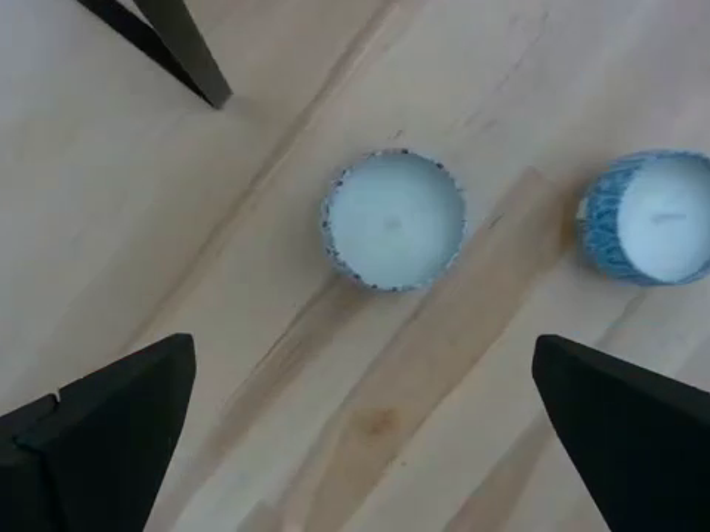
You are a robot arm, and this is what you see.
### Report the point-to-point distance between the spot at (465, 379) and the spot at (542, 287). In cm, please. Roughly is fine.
The spot at (465, 379) and the spot at (542, 287) sit about 6 centimetres from each other.

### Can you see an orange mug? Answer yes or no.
No.

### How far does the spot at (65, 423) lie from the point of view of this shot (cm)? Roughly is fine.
The spot at (65, 423) sits 6 centimetres from the camera.

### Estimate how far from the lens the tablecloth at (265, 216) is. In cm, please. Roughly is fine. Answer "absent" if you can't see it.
absent

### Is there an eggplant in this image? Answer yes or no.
No.

